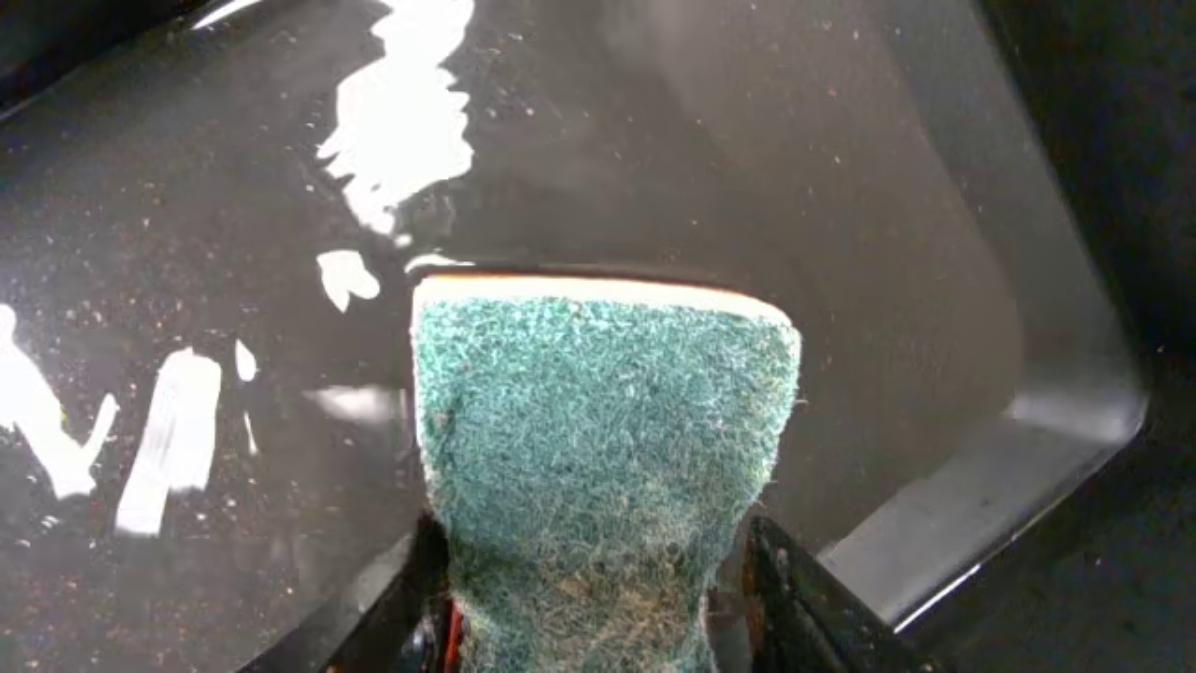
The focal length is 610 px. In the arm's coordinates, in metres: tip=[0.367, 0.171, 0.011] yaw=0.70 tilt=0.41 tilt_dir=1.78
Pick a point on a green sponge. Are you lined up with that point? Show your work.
Green sponge: at (598, 430)
Where the gripper would land: (592, 553)
Gap right in the image ≈ 0.000 m
Gap up in the image ≈ 0.021 m
Image right, in the arm's axes = (cos(yaw), sin(yaw)) = (cos(0.70), sin(0.70)) = (0.765, 0.644)
Image up, in the arm's axes = (-sin(yaw), cos(yaw)) = (-0.644, 0.765)
Move = gap right × image right + gap up × image up = 0.000 × (0.765, 0.644) + 0.021 × (-0.644, 0.765) = (-0.014, 0.016) m
Target = tip + move = (0.367, 0.171) + (-0.014, 0.016) = (0.353, 0.187) m
Distance to move = √((-0.014)² + 0.016²) = 0.021 m
Lined up (within 0.02 m)? 0.021 ≥ 0.02, so no
